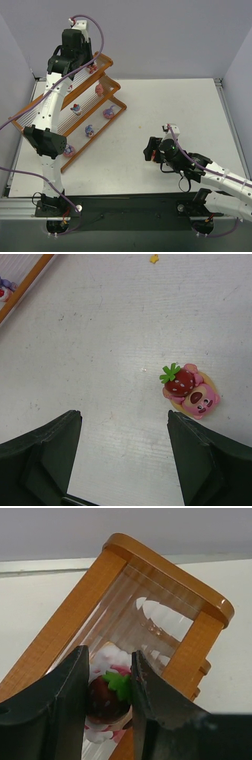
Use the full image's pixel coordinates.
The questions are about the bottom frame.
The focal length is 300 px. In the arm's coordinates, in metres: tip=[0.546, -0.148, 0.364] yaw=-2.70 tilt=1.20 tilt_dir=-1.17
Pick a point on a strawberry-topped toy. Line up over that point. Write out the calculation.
Strawberry-topped toy: at (106, 698)
Where the gripper would land: (109, 655)
Offset right in the picture ≈ -0.002 m
Offset up in the picture ≈ -0.021 m
Picture right, in the arm's axes = (cos(yaw), sin(yaw)) = (cos(-2.70), sin(-2.70)) = (-0.904, -0.427)
Picture up, in the arm's axes = (-sin(yaw), cos(yaw)) = (0.427, -0.904)
Move = offset right × picture right + offset up × picture up = -0.002 × (-0.904, -0.427) + (-0.021) × (0.427, -0.904) = (-0.007, 0.020) m
Goal = tip + move = (0.546, -0.148) + (-0.007, 0.020) = (0.539, -0.128) m
Distance to move = √((-0.007)² + 0.020²) = 0.021 m
Lined up to begin with (within 0.02 m)? 0.021 ≥ 0.02, so no
